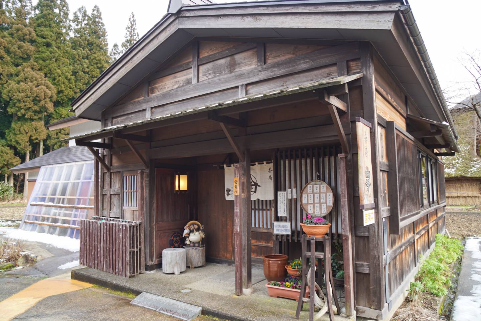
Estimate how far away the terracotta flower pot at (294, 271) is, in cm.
550.4
